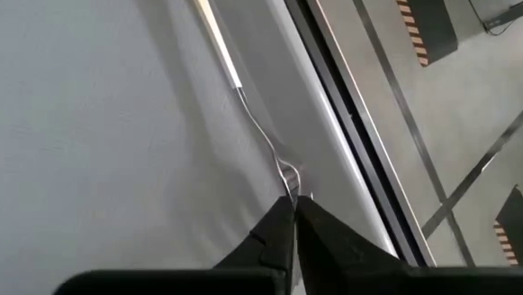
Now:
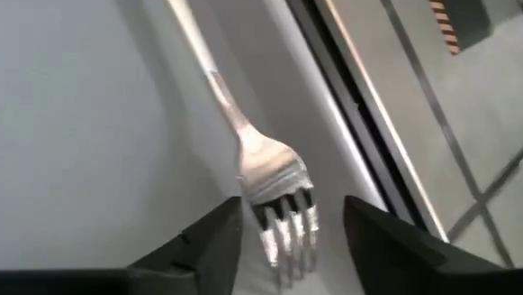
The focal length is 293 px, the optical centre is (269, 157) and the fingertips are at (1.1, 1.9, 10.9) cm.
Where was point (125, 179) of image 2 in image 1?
[157, 182]
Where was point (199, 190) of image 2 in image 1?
[223, 193]
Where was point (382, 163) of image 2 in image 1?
[373, 169]
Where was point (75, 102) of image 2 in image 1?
[112, 111]
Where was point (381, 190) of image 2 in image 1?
[372, 193]
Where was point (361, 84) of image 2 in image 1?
[355, 97]
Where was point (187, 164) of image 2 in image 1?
[212, 169]
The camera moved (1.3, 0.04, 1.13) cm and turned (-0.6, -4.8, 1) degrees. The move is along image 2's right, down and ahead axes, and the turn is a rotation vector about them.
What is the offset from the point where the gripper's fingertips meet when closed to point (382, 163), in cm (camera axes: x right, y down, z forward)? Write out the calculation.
Match in image 1: (373, 169)
Lens distortion: small
With the camera's turn undone = (373, 169) rotated by (0.6, 4.8, -1) degrees = (402, 164)
Shift in x = 402 − 382 = 20 px
Pixels from centre = 402 − 269 = 133 px
Depth = (focal length × move right − pixels from centre × move ahead) / shift = (293 × 1.3 − 133 × 1.13) / 20 = (380.9 − 150.29) / 20 = 230.61 / 20 = 11.5 cm
Right of the camera = (x − centre x) × depth / focal length = (382 − 269) × 11.5 / 293 = 4.4 cm
Down from the camera = (y − centre y) × depth / focal length = (163 − 157) × 11.5 / 293 = 0.2 cm
Offset = (right, down, depth) − fingertips = (4.4, 0.2, 11.5) − (1.1, 1.9, 10.9) = (3.3, -1.7, 0.6) cm
If I closed now, would that point be between the fingertips? maybe
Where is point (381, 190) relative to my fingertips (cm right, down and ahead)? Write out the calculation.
Match in image 1: (372, 193)
Lens distortion: small
With the camera's turn undone = (372, 193) rotated by (0.6, 4.8, -1) degrees = (401, 189)
Shift in x = 401 − 381 = 20 px
Pixels from centre = 401 − 269 = 132 px
Depth = (focal length × move right − pixels from centre × move ahead) / shift = (293 × 1.3 − 132 × 1.13) / 20 = (380.9 − 149.16) / 20 = 231.74 / 20 = 11.6 cm
Right of the camera = (x − centre x) × depth / focal length = (381 − 269) × 11.6 / 293 = 4.4 cm
Down from the camera = (y − centre y) × depth / focal length = (190 − 157) × 11.6 / 293 = 1.3 cm
Offset = (right, down, depth) − fingertips = (4.4, 1.3, 11.6) − (1.1, 1.9, 10.9) = (3.3, -0.6, 0.7) cm
If I closed now, would that point be between the fingertips? maybe
